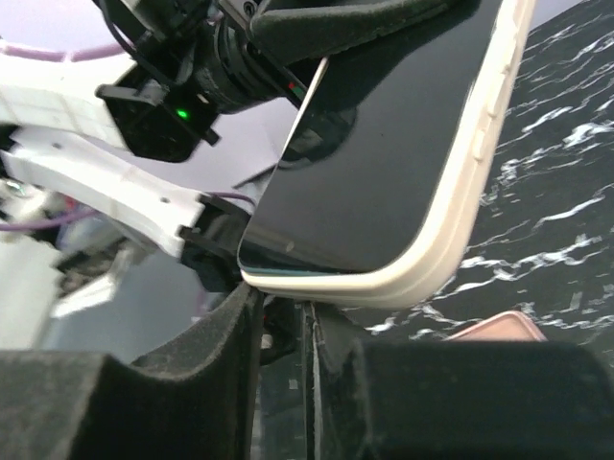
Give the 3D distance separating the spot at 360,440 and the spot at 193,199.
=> 17.1 inches.
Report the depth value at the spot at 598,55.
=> 20.3 inches.
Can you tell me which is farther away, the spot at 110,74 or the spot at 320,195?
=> The spot at 110,74.
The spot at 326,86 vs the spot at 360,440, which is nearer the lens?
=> The spot at 360,440.
